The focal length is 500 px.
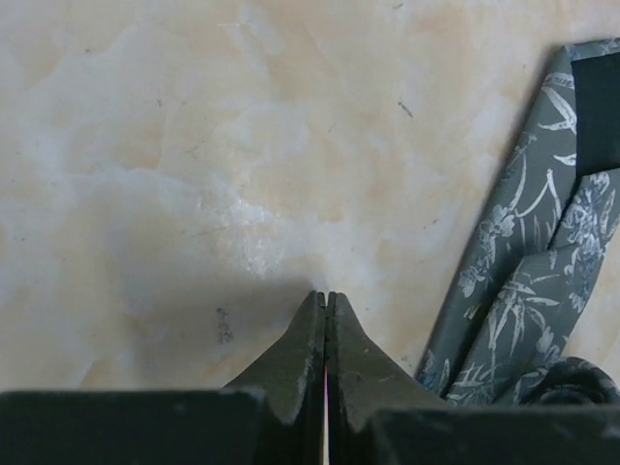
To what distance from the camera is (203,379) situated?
13.8cm

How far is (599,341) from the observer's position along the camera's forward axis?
0.23m

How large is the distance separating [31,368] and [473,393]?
0.459 ft

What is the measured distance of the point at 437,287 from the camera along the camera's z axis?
0.585 feet

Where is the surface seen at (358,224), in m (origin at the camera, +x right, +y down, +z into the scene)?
(0.016, -0.003, 0.160)

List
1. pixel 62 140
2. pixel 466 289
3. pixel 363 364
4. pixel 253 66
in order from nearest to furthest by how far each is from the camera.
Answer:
pixel 363 364 → pixel 62 140 → pixel 253 66 → pixel 466 289

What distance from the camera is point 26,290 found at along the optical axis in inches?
4.57

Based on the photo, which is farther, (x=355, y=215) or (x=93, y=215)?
(x=355, y=215)

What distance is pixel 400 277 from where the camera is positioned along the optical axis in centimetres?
17.0

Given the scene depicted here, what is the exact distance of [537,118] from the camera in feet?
0.63

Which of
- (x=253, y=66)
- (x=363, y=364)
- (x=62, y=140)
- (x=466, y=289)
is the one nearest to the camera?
(x=363, y=364)

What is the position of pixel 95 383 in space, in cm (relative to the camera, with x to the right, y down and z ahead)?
(-5.3, 3.7, 12.5)

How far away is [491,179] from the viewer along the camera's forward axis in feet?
0.62

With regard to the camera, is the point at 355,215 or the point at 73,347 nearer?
the point at 73,347

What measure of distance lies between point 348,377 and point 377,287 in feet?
0.26

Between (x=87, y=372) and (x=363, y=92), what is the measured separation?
0.365ft

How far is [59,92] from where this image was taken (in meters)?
0.12

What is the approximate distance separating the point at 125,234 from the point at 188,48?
0.05 meters

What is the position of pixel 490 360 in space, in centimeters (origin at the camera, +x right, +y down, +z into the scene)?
(6.5, 4.6, 17.7)

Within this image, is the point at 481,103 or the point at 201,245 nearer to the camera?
the point at 201,245

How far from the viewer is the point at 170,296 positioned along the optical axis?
13.2cm

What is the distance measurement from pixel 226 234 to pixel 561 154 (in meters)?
0.14

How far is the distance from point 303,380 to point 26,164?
0.08 m
